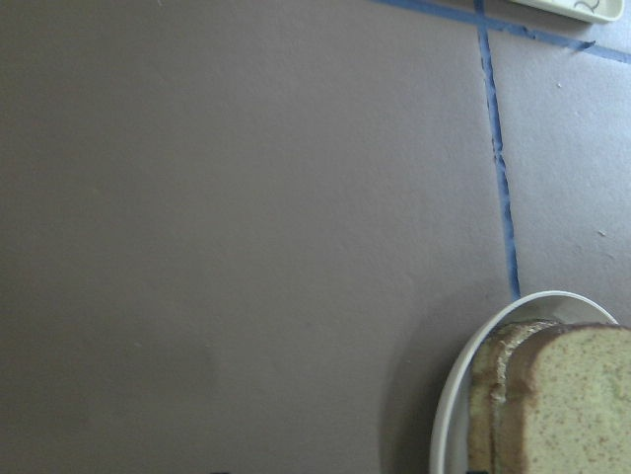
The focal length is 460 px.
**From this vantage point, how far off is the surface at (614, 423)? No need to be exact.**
About 245 mm

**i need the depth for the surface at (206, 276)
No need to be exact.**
About 225 mm

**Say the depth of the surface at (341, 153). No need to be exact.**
About 269 mm

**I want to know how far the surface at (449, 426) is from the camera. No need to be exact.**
About 256 mm

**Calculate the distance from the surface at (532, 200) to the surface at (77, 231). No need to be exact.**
About 298 mm

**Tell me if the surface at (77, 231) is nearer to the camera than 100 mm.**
No

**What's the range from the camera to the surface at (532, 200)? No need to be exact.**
About 338 mm

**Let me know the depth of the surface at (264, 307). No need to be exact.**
About 236 mm

